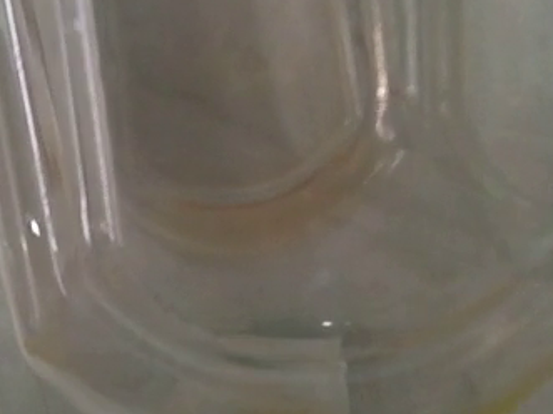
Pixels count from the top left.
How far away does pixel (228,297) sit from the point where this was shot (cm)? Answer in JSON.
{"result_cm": 11.0}
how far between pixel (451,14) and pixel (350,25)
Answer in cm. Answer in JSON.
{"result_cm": 1.5}
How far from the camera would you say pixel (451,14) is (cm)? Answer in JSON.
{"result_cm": 10.5}
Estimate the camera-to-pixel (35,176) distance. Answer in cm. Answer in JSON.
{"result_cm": 10.0}
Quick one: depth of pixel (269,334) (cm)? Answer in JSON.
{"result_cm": 11.2}
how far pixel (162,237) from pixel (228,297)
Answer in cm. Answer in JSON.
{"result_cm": 1.5}
